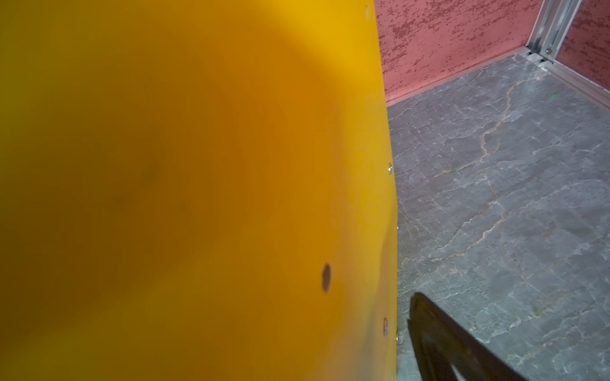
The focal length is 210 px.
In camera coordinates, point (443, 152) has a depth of 35.0 centimetres.
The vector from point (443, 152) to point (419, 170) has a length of 4.8 centimetres.
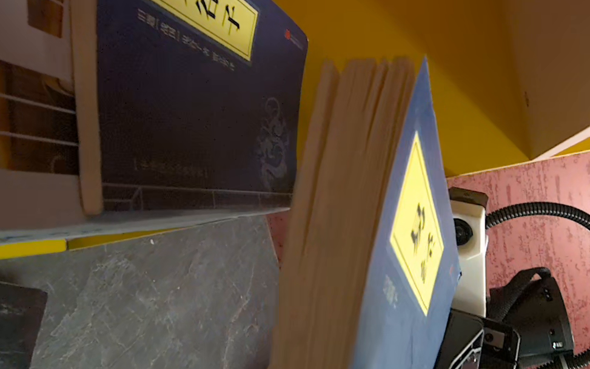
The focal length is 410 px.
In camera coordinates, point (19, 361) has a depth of 34.2 centimetres.
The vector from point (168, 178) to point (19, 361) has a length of 22.5 centimetres.
